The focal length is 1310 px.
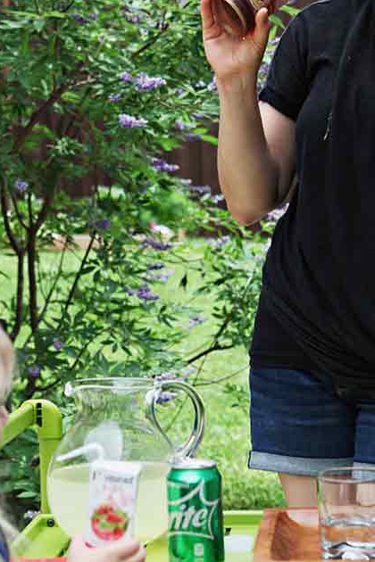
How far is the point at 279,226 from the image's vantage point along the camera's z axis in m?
2.28

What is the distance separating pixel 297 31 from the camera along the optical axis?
228 cm

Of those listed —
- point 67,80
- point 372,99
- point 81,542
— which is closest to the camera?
point 81,542

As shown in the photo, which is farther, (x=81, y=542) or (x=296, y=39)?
(x=296, y=39)

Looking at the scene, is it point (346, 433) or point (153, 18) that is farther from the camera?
point (153, 18)

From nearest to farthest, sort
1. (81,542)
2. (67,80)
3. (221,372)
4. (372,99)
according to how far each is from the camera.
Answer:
(81,542) → (372,99) → (67,80) → (221,372)

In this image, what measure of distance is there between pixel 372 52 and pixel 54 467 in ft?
2.79

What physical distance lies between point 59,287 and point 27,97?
690 millimetres

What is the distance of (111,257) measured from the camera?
3807 millimetres

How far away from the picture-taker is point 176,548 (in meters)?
1.90

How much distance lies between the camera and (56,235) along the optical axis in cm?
394

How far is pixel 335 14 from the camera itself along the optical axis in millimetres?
2261

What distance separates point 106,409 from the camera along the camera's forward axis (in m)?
1.95

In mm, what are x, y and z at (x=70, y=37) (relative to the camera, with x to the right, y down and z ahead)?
(-302, -628, 3358)

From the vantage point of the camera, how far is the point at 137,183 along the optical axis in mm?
3680

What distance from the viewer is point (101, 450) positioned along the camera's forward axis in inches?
75.4

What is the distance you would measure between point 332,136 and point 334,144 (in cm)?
1

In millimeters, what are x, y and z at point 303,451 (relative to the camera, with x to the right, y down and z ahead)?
(193, 284, 2202)

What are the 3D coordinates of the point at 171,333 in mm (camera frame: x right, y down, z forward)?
(-45, 149, 3774)

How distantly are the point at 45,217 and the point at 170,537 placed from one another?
1.99m

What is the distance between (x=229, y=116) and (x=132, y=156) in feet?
4.51

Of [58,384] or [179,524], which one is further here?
[58,384]

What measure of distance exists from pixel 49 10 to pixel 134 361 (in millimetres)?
964
